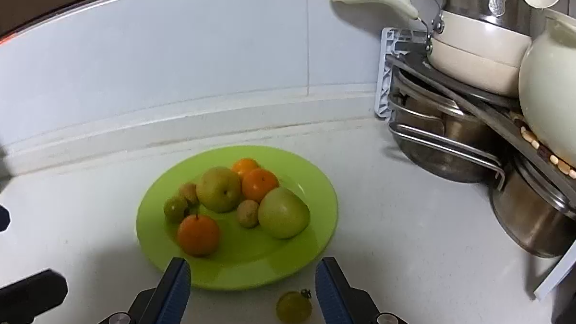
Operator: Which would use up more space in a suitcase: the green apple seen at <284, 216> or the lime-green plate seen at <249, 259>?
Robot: The lime-green plate.
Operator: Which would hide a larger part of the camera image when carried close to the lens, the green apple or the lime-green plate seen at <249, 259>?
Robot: The lime-green plate.
